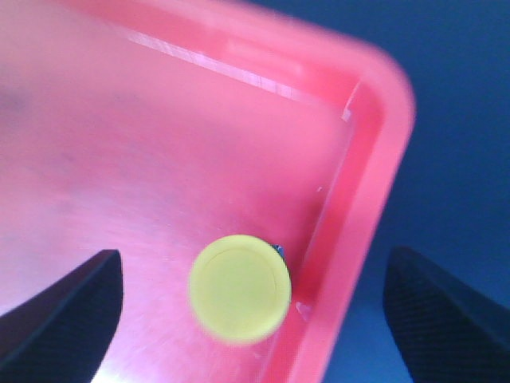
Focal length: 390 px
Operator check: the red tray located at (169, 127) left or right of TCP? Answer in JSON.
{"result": "left"}
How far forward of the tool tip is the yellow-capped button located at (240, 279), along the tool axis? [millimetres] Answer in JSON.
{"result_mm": 20}
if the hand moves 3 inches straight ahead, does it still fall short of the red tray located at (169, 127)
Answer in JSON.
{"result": true}
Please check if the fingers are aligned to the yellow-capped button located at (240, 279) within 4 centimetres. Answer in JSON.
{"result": true}
